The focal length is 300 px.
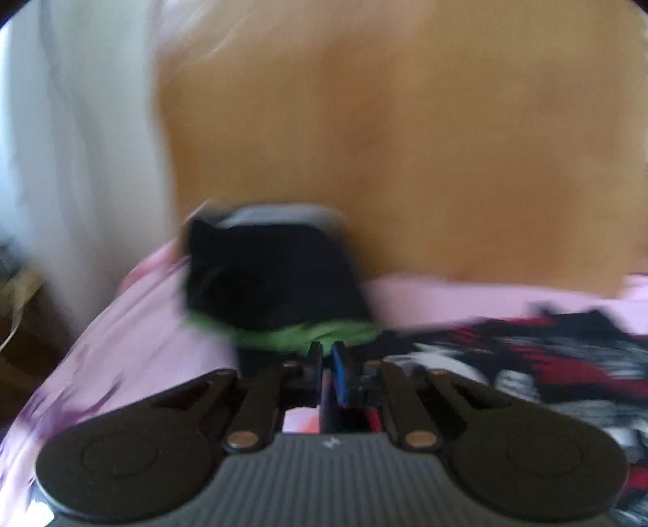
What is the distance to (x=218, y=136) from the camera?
34.3 centimetres

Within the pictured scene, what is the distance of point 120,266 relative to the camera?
1.532 feet

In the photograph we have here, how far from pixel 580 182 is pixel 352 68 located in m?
0.333

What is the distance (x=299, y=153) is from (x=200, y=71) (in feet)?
0.580

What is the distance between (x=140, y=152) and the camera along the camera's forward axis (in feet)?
1.170

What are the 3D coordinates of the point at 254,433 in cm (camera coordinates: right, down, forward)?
(-1.7, 3.5, 6.1)

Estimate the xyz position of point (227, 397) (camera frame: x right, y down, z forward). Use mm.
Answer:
(-30, 34, 79)

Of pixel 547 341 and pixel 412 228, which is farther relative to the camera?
pixel 412 228

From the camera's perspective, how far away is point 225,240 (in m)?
0.286

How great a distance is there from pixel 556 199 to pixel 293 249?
352 mm

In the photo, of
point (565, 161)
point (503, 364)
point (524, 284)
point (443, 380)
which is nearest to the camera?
point (443, 380)

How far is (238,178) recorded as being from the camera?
1.237ft

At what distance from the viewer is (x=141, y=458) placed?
0.047 meters

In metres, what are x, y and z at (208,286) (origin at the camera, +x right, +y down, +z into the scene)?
(-0.111, 0.006, 0.260)

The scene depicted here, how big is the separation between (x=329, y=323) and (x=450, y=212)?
223 mm

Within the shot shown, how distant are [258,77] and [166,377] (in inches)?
13.52

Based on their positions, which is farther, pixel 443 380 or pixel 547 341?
pixel 547 341

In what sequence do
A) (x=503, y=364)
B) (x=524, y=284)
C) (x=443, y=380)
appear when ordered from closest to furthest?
(x=443, y=380), (x=503, y=364), (x=524, y=284)

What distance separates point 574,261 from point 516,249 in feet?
0.367

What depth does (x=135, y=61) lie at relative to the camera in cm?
27.1

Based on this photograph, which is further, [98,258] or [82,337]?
[98,258]

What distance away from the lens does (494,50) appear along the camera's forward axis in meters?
0.231

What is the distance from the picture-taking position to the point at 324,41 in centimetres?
26.2
